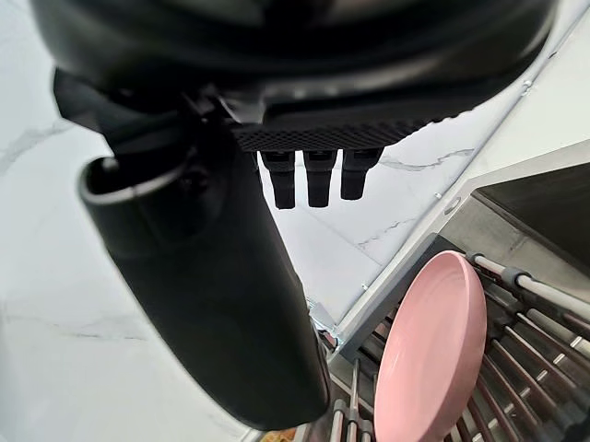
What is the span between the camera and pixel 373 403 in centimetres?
31.4

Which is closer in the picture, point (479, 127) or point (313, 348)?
point (313, 348)

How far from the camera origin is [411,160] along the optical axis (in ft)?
1.603

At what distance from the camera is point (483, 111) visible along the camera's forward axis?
457 millimetres

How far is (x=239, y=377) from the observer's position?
67 mm

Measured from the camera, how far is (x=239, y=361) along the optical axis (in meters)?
0.065

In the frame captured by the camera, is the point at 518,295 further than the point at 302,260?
No

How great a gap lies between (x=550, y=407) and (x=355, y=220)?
0.381 metres

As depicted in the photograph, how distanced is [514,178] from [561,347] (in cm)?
14.7

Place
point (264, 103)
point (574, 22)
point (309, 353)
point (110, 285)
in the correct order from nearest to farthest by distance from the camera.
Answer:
point (264, 103), point (309, 353), point (574, 22), point (110, 285)

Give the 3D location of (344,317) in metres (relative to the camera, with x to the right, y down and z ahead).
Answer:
(0.087, 0.176, 0.528)

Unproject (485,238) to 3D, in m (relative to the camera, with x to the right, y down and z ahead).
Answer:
(0.216, 0.015, 0.319)

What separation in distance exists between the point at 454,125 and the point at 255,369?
0.528 meters

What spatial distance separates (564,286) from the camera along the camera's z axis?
0.294m

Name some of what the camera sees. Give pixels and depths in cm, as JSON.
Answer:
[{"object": "plate", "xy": [429, 350], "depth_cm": 27.3}]

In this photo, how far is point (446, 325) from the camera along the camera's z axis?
0.823 ft

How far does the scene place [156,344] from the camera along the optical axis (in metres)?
0.581

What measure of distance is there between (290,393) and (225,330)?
0.031m
